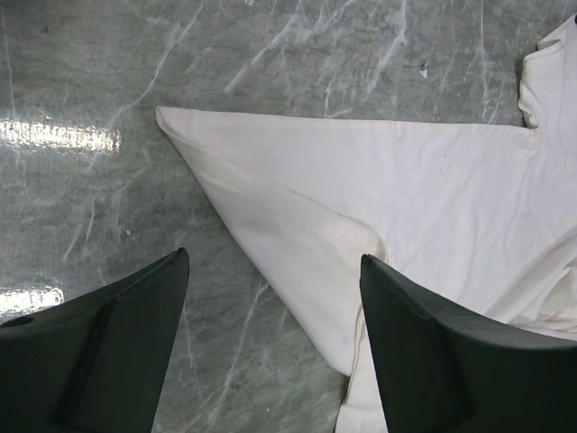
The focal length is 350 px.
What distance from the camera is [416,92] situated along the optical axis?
326mm

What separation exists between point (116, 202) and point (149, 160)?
1.32 inches

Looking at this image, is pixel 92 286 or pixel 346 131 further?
pixel 346 131

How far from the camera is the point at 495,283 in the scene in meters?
0.410

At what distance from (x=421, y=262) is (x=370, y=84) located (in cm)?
17.6

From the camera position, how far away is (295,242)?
280mm

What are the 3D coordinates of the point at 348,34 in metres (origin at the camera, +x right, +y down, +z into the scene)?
(0.050, -0.150, 0.285)

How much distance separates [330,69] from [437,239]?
198 millimetres

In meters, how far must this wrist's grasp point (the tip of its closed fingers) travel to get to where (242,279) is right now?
0.122

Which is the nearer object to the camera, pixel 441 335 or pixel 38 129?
pixel 441 335

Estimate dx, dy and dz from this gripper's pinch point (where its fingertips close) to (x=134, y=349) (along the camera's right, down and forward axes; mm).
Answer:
(-37, 19, -50)

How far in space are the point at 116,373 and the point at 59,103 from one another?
177mm

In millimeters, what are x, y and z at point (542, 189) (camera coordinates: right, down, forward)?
(319, -36, 436)

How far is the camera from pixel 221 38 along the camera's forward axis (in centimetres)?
23.9

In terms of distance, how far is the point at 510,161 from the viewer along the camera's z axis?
397 millimetres

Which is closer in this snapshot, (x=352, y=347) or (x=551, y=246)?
(x=352, y=347)

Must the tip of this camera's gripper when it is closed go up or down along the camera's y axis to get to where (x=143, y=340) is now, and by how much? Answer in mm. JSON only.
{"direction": "down", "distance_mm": 19}

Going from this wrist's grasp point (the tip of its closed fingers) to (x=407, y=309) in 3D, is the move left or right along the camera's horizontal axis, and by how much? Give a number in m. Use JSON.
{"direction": "right", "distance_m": 0.037}

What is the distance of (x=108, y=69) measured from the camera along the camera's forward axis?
8.28 inches

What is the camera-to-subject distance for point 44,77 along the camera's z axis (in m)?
0.196

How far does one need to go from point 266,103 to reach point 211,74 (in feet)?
0.143

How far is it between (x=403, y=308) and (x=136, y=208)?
0.186m

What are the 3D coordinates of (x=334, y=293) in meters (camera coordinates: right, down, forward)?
(0.041, 0.064, 0.302)

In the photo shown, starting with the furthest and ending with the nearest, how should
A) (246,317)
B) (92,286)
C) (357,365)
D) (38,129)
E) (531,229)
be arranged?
(531,229), (357,365), (246,317), (92,286), (38,129)

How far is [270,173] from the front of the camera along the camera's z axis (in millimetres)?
266

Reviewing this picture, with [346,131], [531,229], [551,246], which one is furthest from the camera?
[551,246]

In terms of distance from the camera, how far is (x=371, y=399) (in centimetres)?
32.2
